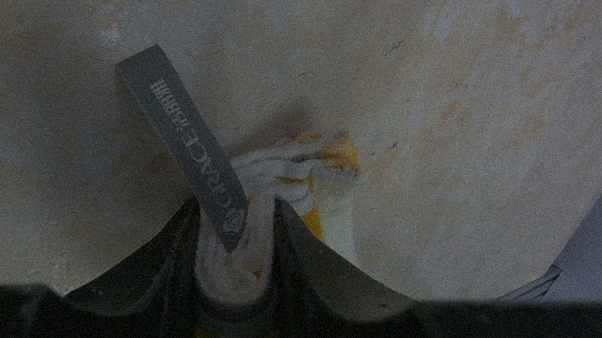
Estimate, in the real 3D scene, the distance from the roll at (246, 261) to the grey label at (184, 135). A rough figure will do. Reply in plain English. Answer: Roughly 4 centimetres in a straight line.
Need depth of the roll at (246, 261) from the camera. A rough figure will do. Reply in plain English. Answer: The roll at (246, 261) sits about 12 centimetres away.
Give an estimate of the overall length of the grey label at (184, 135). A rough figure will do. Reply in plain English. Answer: About 6 centimetres.
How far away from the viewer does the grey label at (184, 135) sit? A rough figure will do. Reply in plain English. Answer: About 12 centimetres.
